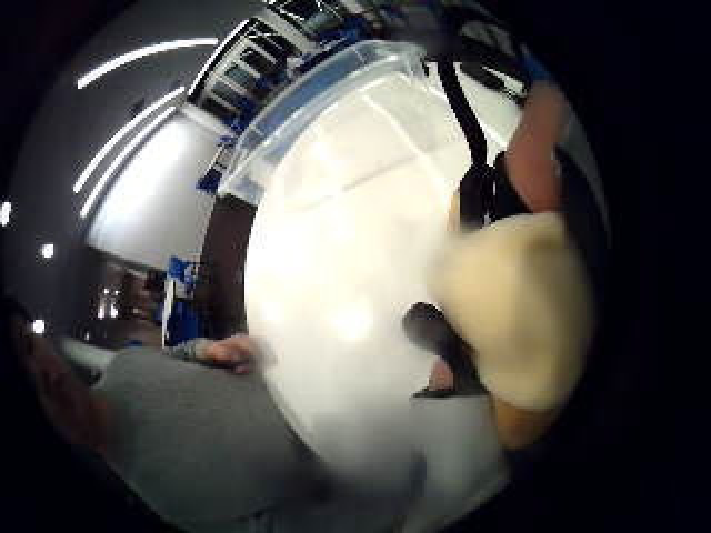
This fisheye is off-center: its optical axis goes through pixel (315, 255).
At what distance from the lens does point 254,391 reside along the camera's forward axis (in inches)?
11.40
